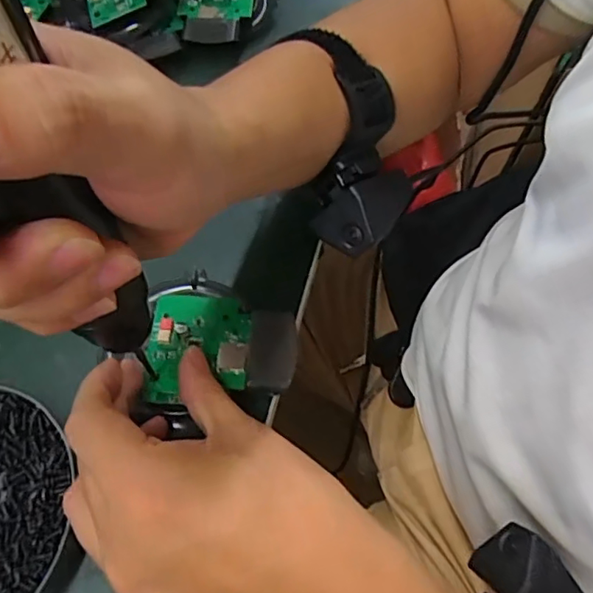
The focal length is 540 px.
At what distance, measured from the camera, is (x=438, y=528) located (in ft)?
1.36

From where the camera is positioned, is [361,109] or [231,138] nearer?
[231,138]

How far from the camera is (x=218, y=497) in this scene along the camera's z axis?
0.651ft

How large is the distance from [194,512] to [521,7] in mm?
285

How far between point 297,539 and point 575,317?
164mm

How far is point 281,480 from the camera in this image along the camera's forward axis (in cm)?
21.2

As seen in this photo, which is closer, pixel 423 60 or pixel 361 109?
pixel 361 109

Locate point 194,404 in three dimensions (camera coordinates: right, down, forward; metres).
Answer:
(-0.047, 0.048, 0.250)

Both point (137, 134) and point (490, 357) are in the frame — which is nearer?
point (137, 134)

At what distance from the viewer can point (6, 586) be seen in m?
0.23

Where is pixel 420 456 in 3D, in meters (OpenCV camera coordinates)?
(0.091, 0.116, 0.423)

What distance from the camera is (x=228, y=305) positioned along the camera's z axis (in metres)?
0.30

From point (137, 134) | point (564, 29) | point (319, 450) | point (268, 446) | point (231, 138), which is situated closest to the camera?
point (137, 134)

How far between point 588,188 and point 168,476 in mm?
214

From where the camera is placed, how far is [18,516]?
0.25 metres

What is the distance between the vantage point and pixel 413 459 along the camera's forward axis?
424 millimetres

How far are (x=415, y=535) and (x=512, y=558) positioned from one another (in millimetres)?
181

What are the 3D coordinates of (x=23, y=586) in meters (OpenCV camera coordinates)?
(-0.115, 0.120, 0.236)

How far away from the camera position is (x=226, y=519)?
0.20 metres

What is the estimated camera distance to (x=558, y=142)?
264 mm

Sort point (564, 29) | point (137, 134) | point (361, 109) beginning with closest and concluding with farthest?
point (137, 134)
point (361, 109)
point (564, 29)

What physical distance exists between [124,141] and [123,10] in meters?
0.34

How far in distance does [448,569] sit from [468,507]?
0.237 ft
